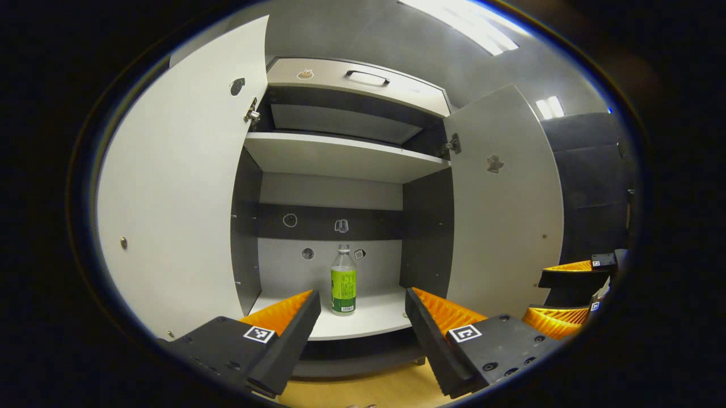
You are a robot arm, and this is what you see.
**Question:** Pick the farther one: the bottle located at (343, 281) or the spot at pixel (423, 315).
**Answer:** The bottle located at (343, 281)

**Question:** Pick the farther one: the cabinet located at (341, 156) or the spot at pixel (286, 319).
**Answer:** The cabinet located at (341, 156)

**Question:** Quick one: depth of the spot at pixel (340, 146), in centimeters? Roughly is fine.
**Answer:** Approximately 35cm

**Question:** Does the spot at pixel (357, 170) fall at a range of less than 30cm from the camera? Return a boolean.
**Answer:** False

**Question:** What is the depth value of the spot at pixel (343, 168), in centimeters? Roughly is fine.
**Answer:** Approximately 50cm

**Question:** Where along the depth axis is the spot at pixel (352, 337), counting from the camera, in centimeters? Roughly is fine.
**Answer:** Approximately 30cm

